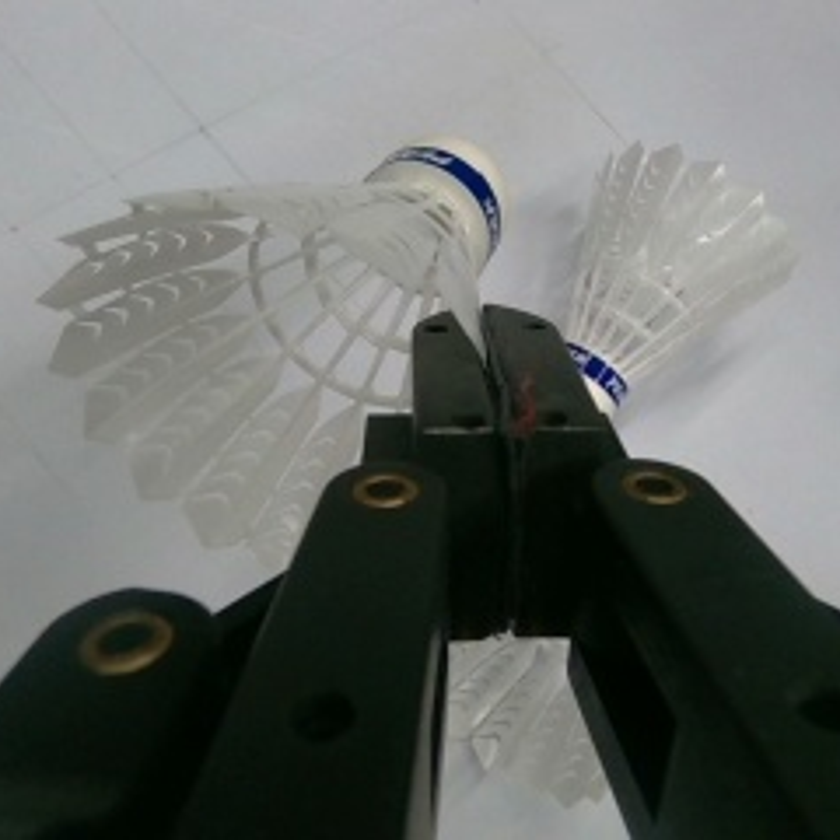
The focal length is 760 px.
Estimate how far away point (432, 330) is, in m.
0.125
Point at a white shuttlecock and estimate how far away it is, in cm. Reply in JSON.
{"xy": [687, 250], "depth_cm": 20.1}
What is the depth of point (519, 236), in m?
0.243
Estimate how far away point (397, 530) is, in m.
0.073
